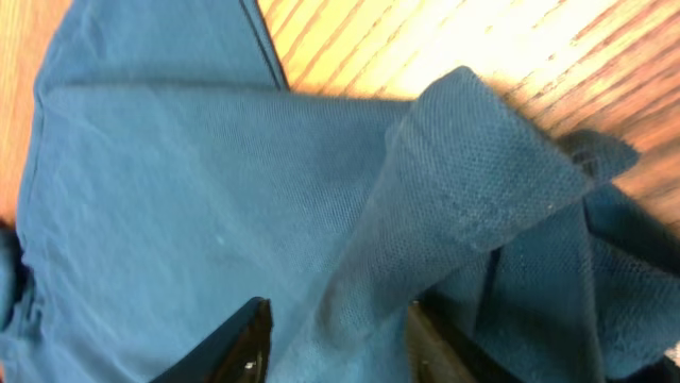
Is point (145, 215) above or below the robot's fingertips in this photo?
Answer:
Above
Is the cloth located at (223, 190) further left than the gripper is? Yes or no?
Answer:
Yes
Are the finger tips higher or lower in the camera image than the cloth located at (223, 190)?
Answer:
Lower
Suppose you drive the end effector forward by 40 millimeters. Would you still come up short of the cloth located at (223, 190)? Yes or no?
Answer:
Yes
